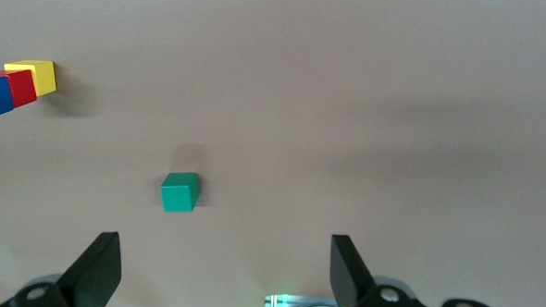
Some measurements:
What is the current distance between the fingertips and the green cube?
a) 28.4 centimeters
b) 43.9 centimeters
Answer:
b
